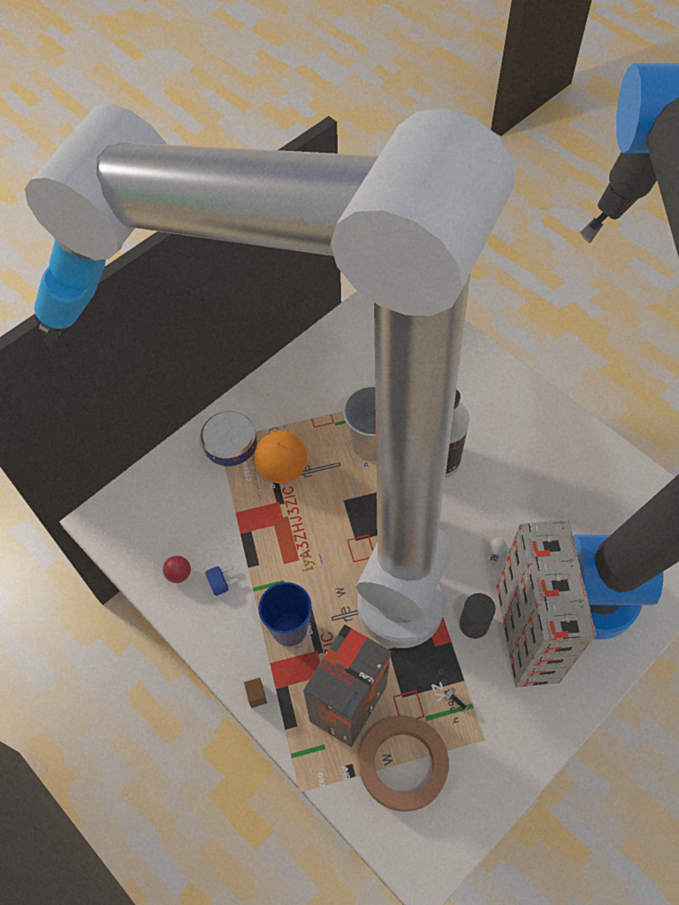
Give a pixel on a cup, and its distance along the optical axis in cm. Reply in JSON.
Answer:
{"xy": [286, 612], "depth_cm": 124.6}

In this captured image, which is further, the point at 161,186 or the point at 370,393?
the point at 370,393

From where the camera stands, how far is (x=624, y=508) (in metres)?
1.325

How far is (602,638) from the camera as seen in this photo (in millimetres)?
1219

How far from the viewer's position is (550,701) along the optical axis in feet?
3.891

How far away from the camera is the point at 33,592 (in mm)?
1953

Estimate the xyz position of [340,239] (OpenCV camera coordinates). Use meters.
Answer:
(0.001, -0.139, 0.578)

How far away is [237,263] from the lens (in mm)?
1489

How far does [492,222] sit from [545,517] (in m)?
0.804

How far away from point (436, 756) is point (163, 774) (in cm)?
82.7

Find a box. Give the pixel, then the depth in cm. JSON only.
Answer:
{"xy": [544, 604], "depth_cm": 103.2}

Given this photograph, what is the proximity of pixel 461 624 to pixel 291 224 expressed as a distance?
2.447 feet

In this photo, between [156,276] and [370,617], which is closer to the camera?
[370,617]

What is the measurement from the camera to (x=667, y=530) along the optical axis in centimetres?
87.9

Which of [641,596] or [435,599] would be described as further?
[435,599]

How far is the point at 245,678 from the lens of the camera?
1209 mm

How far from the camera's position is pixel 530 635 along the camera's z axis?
1080 mm

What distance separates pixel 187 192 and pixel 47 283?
274mm

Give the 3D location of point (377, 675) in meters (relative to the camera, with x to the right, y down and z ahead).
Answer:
(0.046, 0.268, 1.058)
